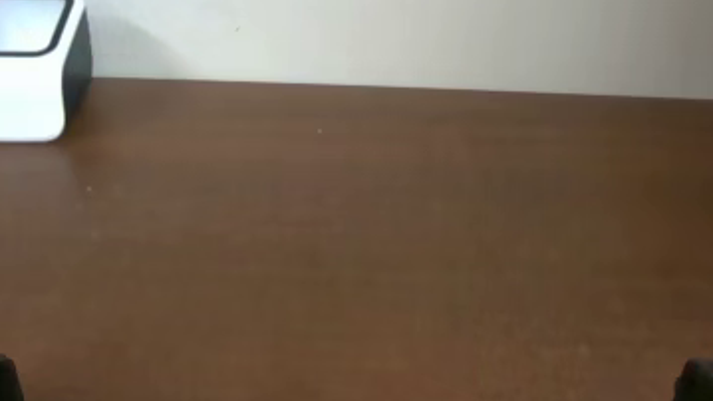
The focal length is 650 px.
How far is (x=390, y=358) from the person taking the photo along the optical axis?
1.099 feet

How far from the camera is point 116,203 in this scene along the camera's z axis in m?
0.44

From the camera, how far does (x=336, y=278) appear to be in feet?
1.26

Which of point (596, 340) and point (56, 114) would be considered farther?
point (56, 114)

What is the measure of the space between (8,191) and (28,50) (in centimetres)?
11.9

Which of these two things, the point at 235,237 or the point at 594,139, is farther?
the point at 594,139

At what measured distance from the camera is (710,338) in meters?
0.36

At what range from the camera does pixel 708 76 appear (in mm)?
633

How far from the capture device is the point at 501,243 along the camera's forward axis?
1.392ft

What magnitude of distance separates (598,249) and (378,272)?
149mm

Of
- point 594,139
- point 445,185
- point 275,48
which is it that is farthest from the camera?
point 275,48

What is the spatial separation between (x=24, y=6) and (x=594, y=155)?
48.9 cm

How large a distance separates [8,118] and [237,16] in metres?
0.22

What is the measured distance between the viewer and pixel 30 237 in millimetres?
400

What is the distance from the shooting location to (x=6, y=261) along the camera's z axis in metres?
0.38

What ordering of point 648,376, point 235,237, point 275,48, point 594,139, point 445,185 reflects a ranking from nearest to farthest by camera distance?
point 648,376 < point 235,237 < point 445,185 < point 594,139 < point 275,48

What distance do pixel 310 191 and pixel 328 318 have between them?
0.13 m

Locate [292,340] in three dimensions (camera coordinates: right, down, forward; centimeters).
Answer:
(-3.3, 7.3, 34.1)

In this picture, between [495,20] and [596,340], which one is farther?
[495,20]

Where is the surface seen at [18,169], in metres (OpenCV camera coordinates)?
(-0.250, -0.023, 0.468)

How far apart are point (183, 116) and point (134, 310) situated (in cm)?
24.4

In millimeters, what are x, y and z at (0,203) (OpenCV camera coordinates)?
(-241, 2, 430)

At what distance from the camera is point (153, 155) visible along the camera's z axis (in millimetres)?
495
